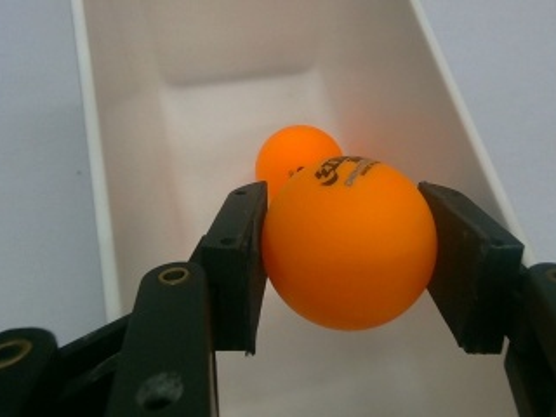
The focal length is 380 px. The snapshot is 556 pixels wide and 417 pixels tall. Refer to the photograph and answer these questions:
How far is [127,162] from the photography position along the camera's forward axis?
0.391ft

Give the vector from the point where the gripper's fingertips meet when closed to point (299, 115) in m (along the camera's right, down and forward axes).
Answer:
(-0.006, -0.052, 0.094)

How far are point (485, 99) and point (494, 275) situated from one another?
0.607 ft

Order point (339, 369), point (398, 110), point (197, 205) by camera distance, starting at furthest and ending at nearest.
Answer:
point (197, 205) > point (339, 369) > point (398, 110)

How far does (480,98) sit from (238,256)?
0.207 m

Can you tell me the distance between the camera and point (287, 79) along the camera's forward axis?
8.29 inches

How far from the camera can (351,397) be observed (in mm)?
163

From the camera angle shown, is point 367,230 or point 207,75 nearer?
point 367,230

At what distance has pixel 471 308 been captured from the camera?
7.4 centimetres

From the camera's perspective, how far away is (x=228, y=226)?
0.084m

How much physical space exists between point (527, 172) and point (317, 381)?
0.160 metres

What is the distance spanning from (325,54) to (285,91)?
29mm

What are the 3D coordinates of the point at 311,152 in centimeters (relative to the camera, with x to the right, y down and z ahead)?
(1.4, -2.3, 15.3)

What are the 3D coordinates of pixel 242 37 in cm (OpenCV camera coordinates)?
(-1.7, -8.5, 19.0)

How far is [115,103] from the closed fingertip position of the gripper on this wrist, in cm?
7.6

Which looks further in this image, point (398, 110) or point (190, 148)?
point (190, 148)

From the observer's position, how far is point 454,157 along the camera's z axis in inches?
4.00

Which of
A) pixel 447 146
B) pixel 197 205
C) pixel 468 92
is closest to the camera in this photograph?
pixel 447 146

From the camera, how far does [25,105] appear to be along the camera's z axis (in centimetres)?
20.9

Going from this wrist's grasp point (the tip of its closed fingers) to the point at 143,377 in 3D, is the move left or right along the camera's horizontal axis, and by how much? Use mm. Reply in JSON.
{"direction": "left", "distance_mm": 36}

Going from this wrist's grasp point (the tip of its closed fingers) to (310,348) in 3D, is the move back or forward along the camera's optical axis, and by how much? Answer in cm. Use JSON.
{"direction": "forward", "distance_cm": 5.9}

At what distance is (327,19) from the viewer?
0.181 metres

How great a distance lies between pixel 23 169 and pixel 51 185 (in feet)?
0.057

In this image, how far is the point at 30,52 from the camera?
0.220 m

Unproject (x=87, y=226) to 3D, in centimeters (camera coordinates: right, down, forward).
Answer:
(-9.1, 0.9, 18.8)

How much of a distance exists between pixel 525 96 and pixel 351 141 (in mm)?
124

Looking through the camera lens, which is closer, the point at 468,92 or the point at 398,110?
the point at 398,110
